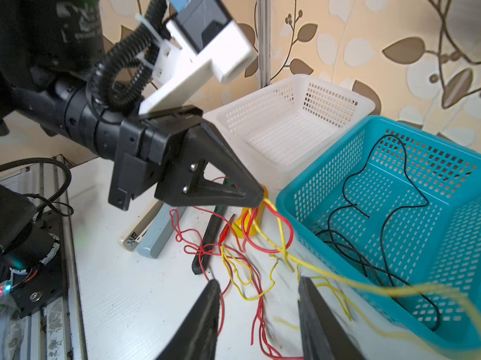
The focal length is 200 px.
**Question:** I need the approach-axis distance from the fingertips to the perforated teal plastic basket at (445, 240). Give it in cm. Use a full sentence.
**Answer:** The approach depth from the fingertips to the perforated teal plastic basket at (445, 240) is about 20.3 centimetres.

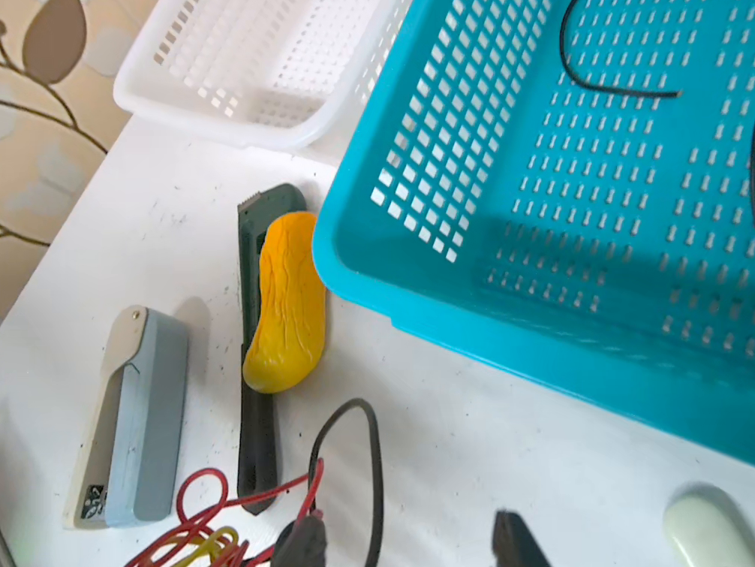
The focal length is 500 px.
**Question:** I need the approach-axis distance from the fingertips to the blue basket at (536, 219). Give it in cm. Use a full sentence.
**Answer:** The approach depth from the fingertips to the blue basket at (536, 219) is about 22.2 centimetres.

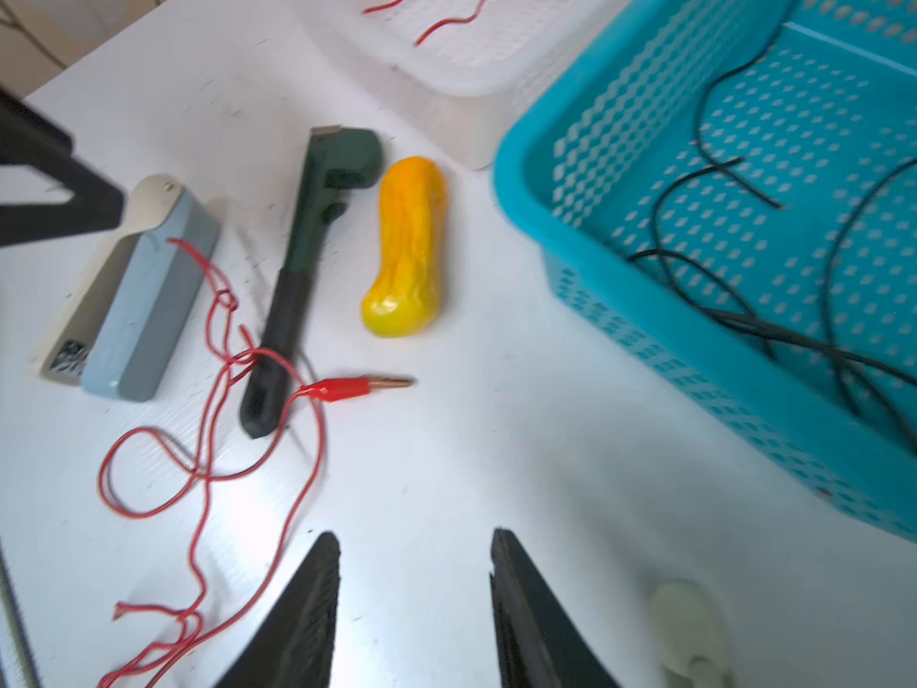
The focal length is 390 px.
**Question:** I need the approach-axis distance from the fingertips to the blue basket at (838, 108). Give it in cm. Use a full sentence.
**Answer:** The approach depth from the fingertips to the blue basket at (838, 108) is about 23.9 centimetres.

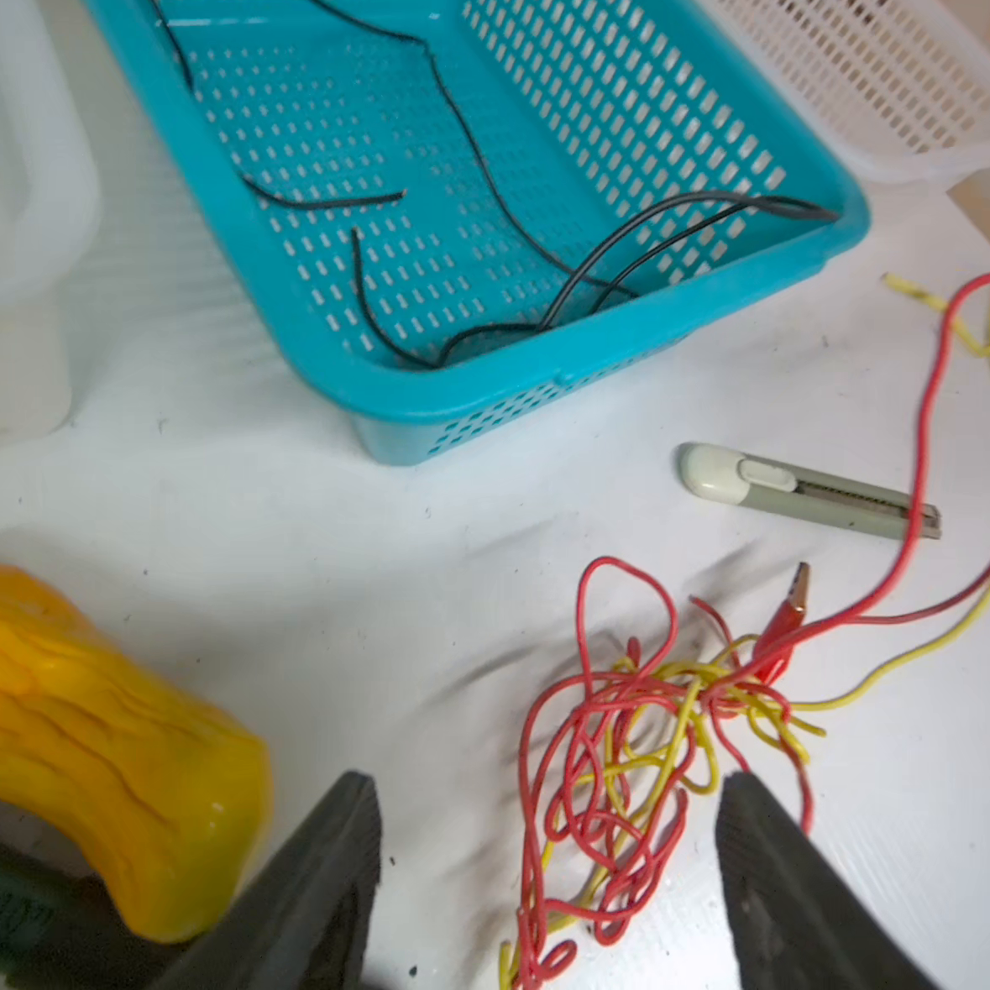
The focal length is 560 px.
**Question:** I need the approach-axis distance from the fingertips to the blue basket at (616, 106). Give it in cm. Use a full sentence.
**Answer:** The approach depth from the fingertips to the blue basket at (616, 106) is about 31.6 centimetres.

